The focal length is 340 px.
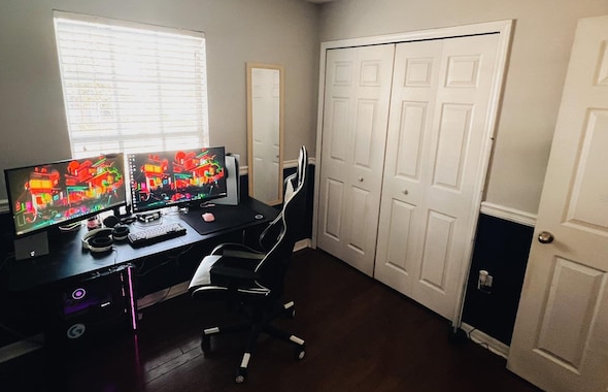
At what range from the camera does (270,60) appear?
9.34 ft

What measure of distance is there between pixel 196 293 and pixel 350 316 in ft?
3.95

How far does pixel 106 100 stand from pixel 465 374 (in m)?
2.77

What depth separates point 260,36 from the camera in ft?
8.97

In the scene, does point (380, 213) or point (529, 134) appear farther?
point (380, 213)

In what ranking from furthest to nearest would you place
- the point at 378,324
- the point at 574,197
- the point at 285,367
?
the point at 378,324 → the point at 285,367 → the point at 574,197

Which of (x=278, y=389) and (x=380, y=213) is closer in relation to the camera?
(x=278, y=389)

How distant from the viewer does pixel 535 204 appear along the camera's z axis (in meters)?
1.95

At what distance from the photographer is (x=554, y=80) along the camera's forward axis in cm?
180

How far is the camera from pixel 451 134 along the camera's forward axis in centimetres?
229

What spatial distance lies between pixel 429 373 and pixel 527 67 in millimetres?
1845

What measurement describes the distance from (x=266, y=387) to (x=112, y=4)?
2.38 m

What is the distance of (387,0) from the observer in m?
2.52

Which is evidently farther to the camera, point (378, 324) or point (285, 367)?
point (378, 324)

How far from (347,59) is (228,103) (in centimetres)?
108

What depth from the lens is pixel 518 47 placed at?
1908 millimetres

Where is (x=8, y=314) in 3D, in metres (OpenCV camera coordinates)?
(-1.71, 0.69, 1.98)

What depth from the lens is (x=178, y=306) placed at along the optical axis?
252 cm

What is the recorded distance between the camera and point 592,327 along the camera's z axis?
67.7 inches

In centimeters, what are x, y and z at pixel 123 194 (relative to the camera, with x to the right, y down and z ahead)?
(-113, -1, 213)

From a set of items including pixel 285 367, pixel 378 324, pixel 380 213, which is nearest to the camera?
pixel 285 367

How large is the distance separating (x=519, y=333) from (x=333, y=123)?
2.11 m

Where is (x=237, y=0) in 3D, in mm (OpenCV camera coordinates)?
(-494, -1451, 2540)
